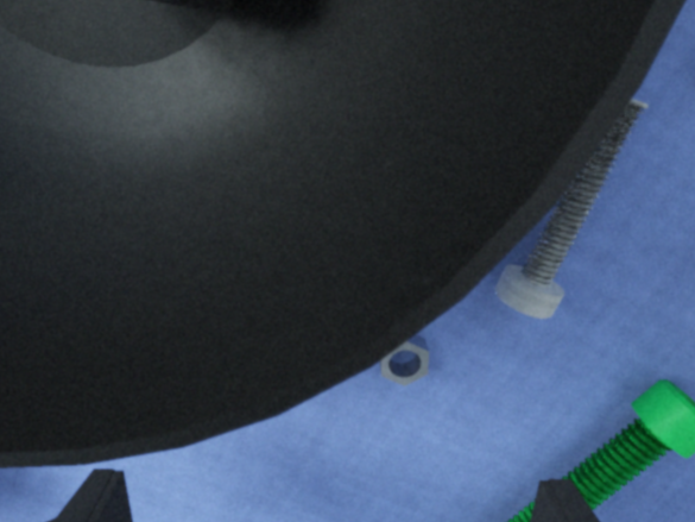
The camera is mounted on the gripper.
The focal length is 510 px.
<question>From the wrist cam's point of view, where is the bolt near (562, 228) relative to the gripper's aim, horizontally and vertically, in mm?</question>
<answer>54 millimeters right, then 62 millimeters up</answer>
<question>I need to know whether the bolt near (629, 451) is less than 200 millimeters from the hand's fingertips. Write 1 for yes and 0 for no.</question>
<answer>1</answer>
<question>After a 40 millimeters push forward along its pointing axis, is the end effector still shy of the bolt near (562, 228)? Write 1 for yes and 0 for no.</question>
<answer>0</answer>
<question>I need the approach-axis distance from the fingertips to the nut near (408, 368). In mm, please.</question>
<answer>32 millimeters</answer>
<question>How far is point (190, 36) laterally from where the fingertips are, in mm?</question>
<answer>30 millimeters left</answer>
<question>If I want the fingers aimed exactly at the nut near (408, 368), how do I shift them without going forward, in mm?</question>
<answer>21 millimeters right, then 17 millimeters up</answer>
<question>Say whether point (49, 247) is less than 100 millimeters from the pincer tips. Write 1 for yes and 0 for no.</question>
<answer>1</answer>
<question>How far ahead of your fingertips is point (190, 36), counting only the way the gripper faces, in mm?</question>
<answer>29 millimeters</answer>
